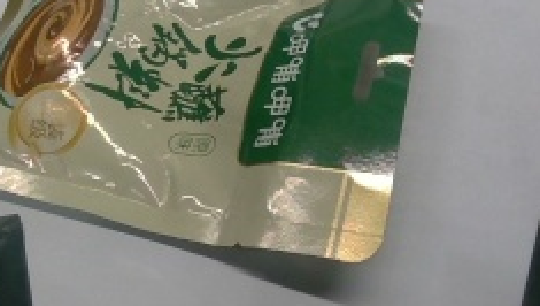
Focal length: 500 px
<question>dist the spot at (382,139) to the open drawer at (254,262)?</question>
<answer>Not in the image</answer>
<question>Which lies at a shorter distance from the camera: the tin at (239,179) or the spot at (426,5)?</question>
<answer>Not in the image</answer>
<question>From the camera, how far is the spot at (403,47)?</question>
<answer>Roughly 160 millimeters</answer>
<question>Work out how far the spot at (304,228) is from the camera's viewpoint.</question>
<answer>Roughly 134 millimeters</answer>
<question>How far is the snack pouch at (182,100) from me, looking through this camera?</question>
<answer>Roughly 185 millimeters</answer>
